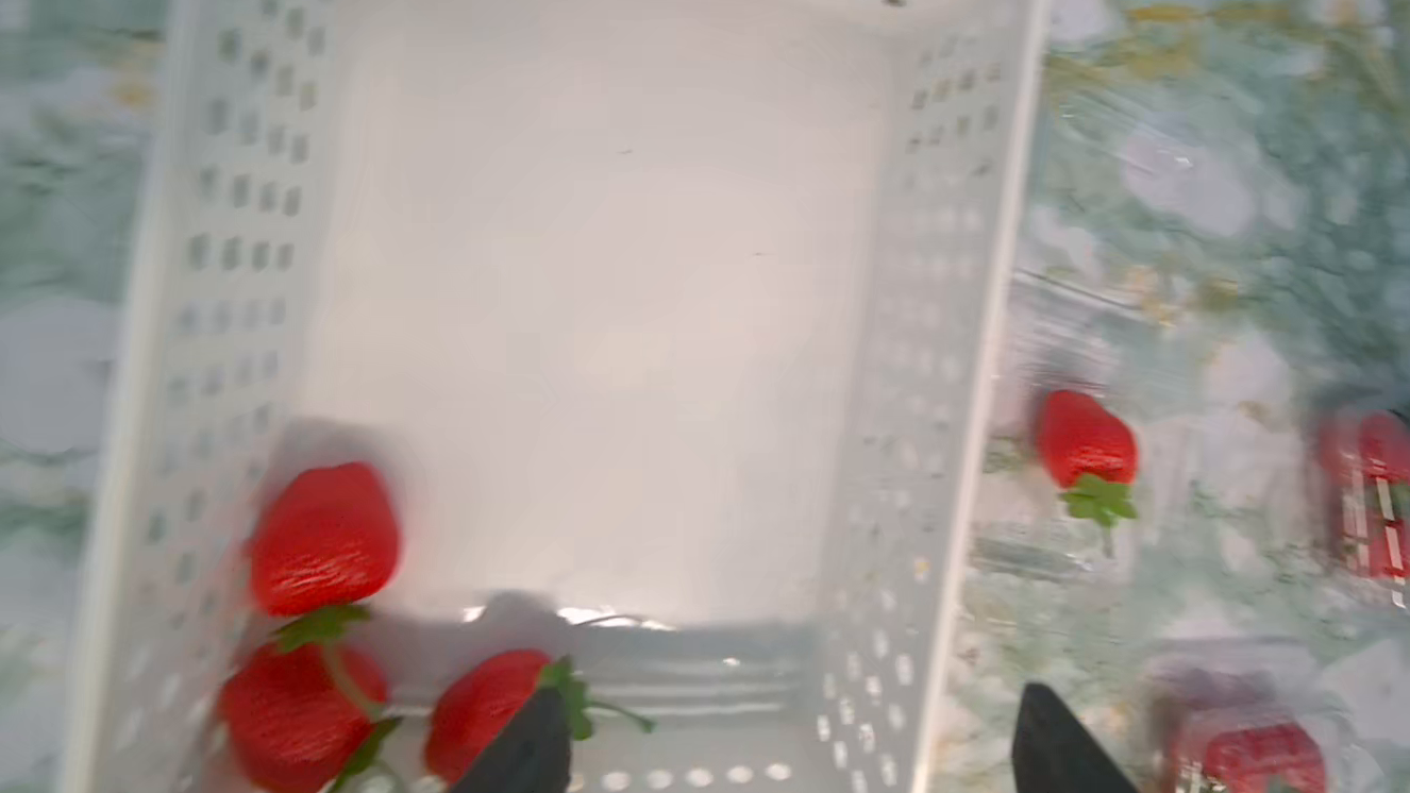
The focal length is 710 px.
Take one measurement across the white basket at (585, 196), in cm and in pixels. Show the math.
True size ~ 21.8 cm
Edges: (127, 326), (977, 458)
Apparent size = sqrt((977 - 127)**2 + (458 - 326)**2) = 860 px
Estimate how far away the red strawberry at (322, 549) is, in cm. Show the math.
True size ~ 4.1 cm
Edges: (304, 472), (336, 604)
Apparent size = sqrt((336 - 304)**2 + (604 - 472)**2) = 136 px
Distance from the camera = focal length * true size / apparent size = 710 * 4.1 / 136 = 21.4 cm
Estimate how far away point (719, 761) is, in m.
0.267
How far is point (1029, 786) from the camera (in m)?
0.089
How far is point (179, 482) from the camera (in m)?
0.181
